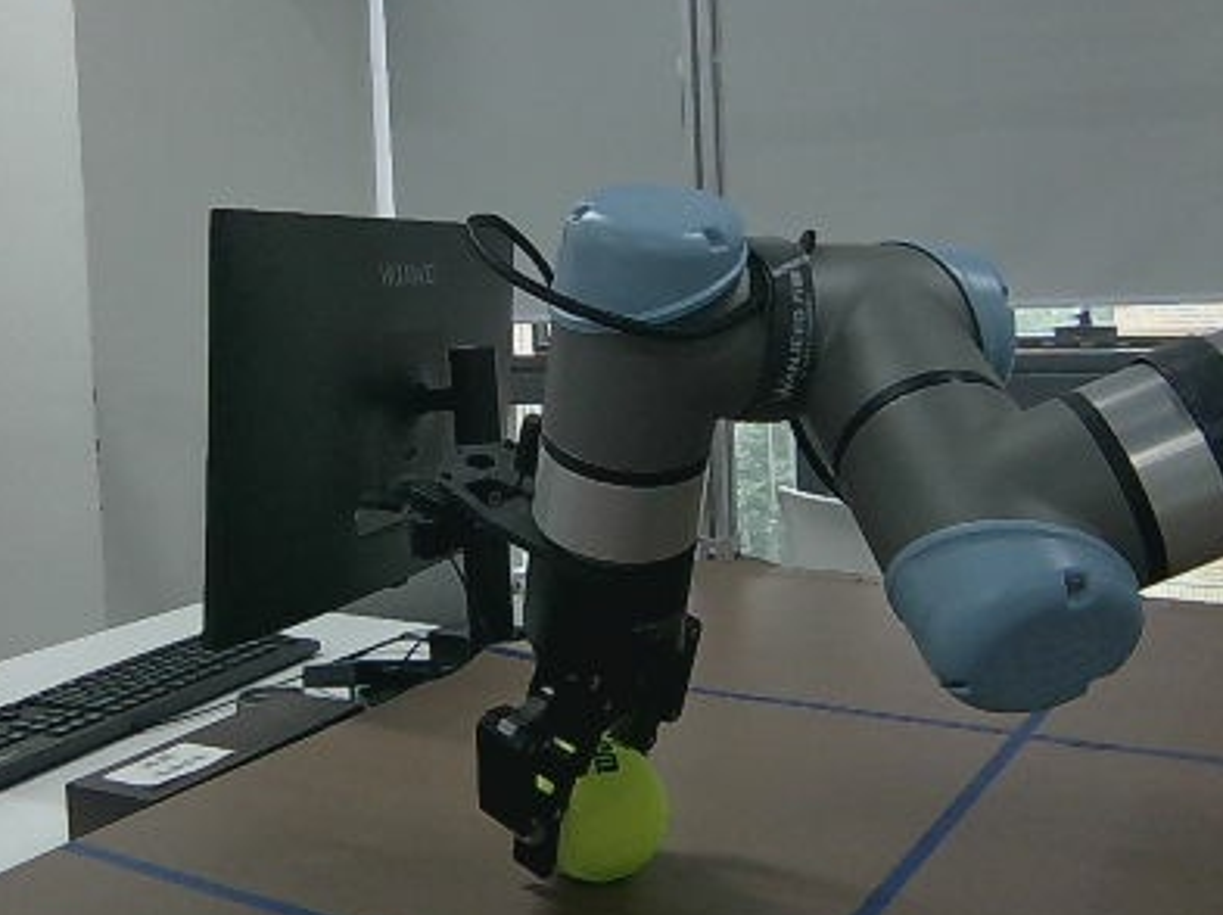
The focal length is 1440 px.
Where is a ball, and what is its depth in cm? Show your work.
Pixel: (617, 813)
Edge pixels: (586, 878), (646, 758)
Size in pixels = √((646 - 586)² + (878 - 758)²) = 134 px
Physical size ≈ 6.2 cm
Depth = focal length · physical size / size in pixels = 1440 · 6.2 / 134 = 66.6 cm
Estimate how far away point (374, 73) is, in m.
2.917
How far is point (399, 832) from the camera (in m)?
0.767
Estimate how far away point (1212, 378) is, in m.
0.490
